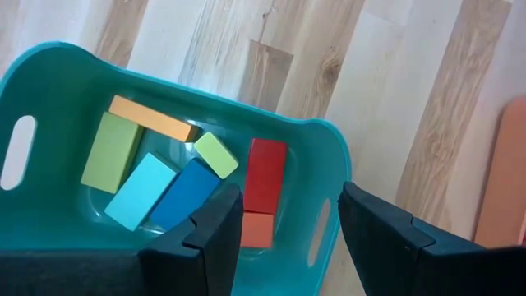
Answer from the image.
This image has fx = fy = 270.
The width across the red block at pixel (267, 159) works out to 0.029 metres.
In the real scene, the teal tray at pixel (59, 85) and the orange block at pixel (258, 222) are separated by 0.170 metres, point to point.
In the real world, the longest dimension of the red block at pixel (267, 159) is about 0.061 metres.
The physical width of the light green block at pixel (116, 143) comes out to 0.032 metres.
